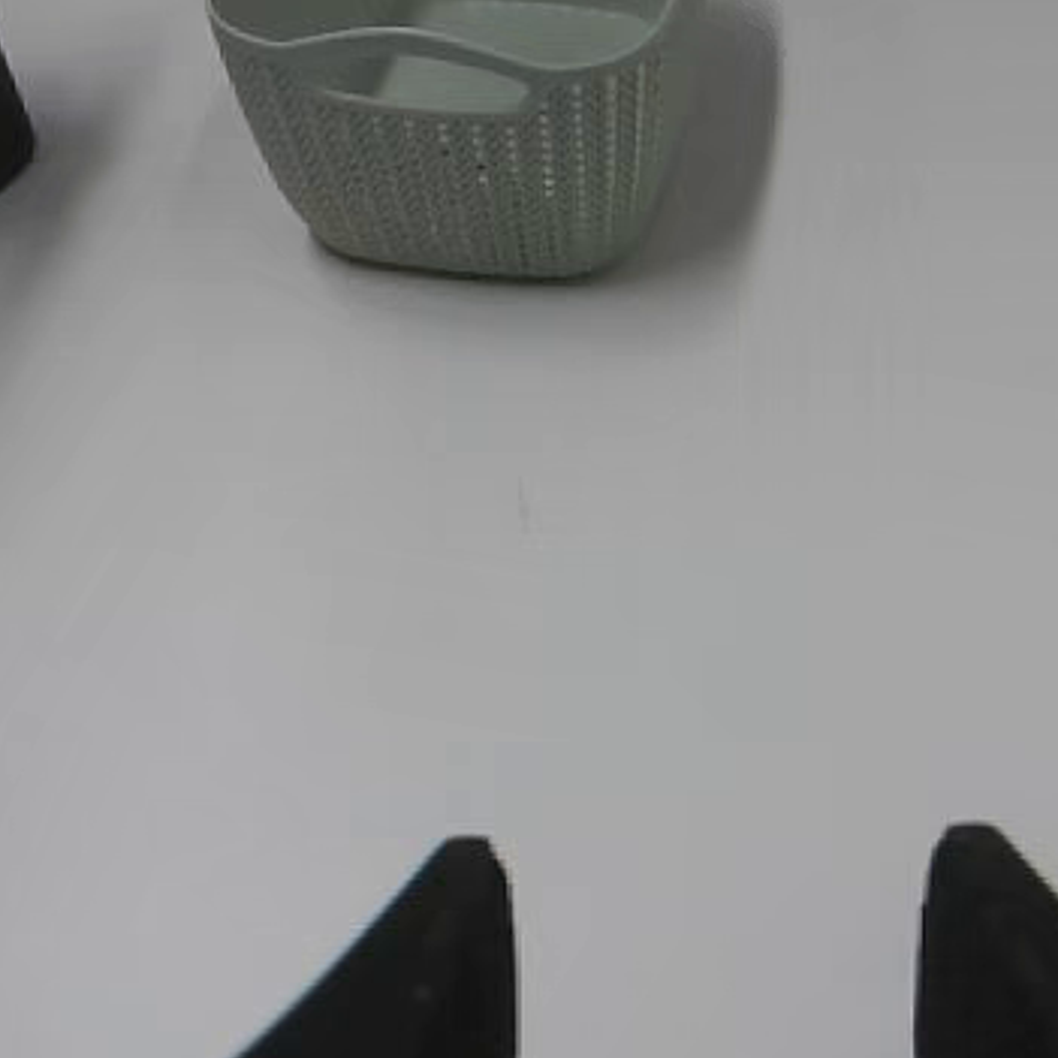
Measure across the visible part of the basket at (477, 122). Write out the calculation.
Physical span ≈ 13.6 cm
Edge pixels: (248, 123), (679, 123)
Apparent span = 679 - 248 = 431 px
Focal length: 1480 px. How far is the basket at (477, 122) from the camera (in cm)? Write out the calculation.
Distance from the camera = focal length × physical span / apparent span = 1480 × 13.6 / 431 = 46.7 cm
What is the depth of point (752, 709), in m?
0.41
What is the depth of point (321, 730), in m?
0.40
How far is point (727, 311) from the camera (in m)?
0.51
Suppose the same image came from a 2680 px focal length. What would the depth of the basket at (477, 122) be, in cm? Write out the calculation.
Distance from the camera = focal length × physical span / apparent span = 2680 × 13.6 / 431 = 84.6 cm
